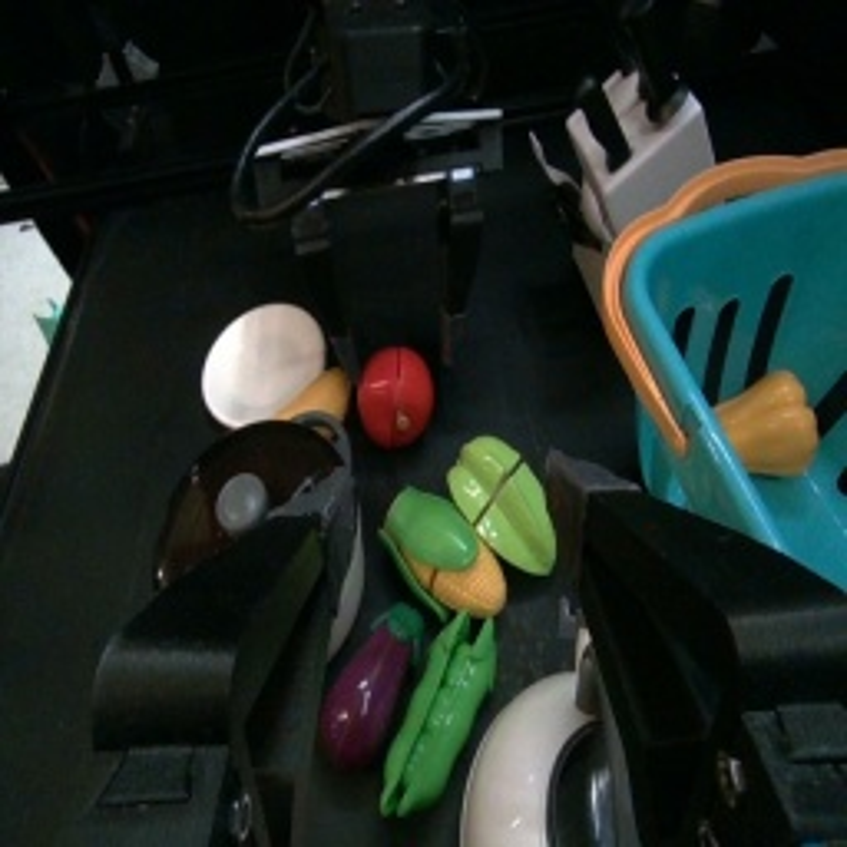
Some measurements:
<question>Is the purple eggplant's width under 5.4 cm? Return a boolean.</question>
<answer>true</answer>
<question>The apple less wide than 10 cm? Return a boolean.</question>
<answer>true</answer>
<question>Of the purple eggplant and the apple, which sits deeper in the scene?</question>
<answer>Looks like the apple.</answer>
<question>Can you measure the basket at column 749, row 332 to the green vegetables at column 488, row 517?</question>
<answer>roughly 18.5 cm</answer>
